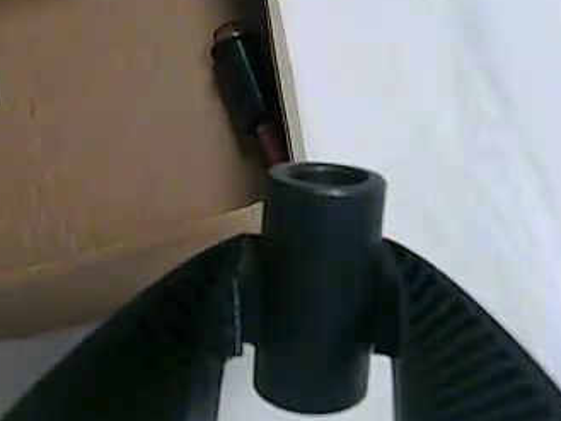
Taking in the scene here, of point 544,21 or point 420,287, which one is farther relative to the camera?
point 544,21

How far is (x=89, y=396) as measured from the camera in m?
0.097

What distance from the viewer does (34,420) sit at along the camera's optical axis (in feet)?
0.306

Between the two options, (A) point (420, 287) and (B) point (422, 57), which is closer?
(A) point (420, 287)

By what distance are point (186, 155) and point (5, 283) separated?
0.087 meters

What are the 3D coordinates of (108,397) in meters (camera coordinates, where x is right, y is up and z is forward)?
(-0.021, -0.023, 0.097)

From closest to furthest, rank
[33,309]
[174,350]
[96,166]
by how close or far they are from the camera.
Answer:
1. [174,350]
2. [33,309]
3. [96,166]

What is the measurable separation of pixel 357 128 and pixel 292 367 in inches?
6.53

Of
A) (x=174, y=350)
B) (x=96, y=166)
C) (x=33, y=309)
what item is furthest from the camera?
(x=96, y=166)

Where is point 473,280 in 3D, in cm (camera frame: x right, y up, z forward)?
(6.6, -2.4, 26.1)

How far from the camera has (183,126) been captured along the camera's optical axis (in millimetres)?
303

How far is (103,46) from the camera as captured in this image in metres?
0.323

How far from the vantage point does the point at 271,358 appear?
0.443 ft

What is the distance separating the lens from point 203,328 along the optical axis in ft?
0.367

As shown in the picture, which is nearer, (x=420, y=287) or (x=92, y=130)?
(x=420, y=287)

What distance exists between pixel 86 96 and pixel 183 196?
0.210 ft

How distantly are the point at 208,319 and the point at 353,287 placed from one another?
0.028 meters

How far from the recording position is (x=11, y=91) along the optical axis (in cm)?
32.9

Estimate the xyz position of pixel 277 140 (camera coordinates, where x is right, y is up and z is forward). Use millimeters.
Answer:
(-1, 26, 285)

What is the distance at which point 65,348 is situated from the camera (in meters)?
0.293

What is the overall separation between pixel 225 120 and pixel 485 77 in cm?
10.1

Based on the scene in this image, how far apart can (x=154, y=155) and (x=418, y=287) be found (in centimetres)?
19.4

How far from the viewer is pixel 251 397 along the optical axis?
0.270 metres
